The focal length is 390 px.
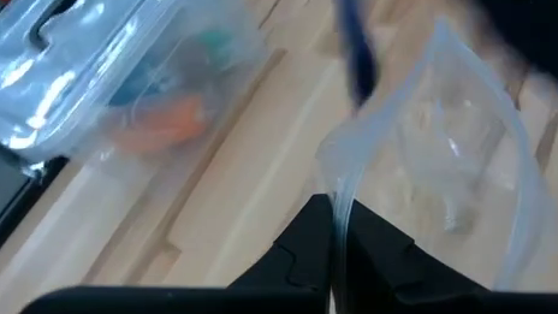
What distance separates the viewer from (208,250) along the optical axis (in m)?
0.35

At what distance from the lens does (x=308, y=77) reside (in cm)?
41.2

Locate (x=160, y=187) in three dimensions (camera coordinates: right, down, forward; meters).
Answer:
(-0.124, 0.031, 0.409)

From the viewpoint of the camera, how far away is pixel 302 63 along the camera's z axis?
0.42 meters

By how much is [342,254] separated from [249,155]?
306mm

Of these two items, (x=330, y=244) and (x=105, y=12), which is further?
(x=105, y=12)

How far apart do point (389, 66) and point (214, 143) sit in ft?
0.64

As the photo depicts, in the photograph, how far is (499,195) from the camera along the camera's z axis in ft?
0.96

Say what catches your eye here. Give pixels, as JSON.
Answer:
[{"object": "crinkled clear plastic wrapper", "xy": [443, 155]}]

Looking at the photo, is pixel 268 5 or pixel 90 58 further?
pixel 268 5

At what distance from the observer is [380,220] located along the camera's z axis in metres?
0.09

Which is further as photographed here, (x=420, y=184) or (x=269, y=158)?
(x=269, y=158)

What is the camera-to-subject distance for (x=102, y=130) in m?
0.31

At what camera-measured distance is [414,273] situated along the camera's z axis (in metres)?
0.06

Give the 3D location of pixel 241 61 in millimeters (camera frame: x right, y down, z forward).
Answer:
(-43, -108, 439)

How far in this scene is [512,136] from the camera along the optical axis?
30.7 centimetres

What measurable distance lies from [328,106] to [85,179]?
0.29 m

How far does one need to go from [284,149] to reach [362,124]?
0.08 metres
